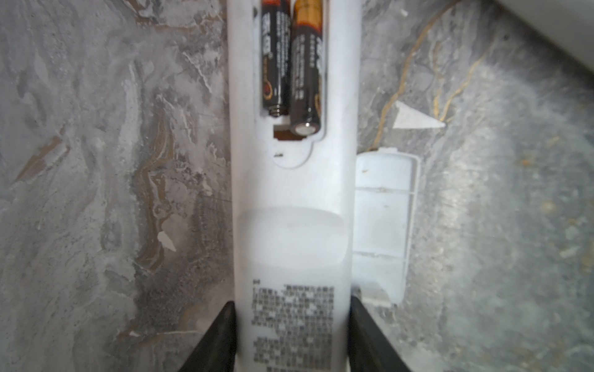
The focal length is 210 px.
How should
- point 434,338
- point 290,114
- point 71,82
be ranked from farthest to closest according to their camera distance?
point 71,82
point 434,338
point 290,114

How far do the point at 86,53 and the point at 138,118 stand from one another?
0.146 feet

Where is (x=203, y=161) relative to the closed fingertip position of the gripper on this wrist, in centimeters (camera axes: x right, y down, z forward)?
(-4.3, -6.5, 1.0)

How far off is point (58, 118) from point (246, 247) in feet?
0.45

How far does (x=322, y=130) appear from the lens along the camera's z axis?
0.236 ft

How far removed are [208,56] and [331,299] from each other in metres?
0.11

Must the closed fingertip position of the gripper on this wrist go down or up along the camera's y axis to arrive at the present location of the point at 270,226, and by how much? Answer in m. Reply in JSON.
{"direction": "up", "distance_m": 0.039}

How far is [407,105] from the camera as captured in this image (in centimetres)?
8.3

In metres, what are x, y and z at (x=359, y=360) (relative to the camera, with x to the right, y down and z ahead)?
(0.026, 0.058, 0.077)

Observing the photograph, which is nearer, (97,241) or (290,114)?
(290,114)

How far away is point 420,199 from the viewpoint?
0.283 feet

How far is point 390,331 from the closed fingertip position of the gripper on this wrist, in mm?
47

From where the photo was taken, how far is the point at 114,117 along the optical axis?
112mm

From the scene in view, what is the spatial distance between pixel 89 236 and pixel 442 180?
0.19 m

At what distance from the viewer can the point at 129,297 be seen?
123 millimetres

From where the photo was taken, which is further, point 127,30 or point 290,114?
point 127,30

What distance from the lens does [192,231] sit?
10.9 centimetres

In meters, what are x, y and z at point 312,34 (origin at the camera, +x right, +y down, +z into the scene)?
(0.007, -0.047, 0.067)

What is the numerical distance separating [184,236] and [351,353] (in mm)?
94

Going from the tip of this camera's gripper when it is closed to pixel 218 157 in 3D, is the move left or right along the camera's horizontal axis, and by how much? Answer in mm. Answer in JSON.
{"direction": "left", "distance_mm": 34}

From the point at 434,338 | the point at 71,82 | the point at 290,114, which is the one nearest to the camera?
the point at 290,114

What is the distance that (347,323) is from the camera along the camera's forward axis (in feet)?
0.28

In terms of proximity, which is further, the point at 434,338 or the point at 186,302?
the point at 186,302

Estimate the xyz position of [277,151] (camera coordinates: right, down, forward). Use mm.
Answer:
(-5, -14, 74)

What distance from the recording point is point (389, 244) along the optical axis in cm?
9.0

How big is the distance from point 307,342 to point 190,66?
0.13 meters

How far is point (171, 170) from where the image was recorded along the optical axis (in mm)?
108
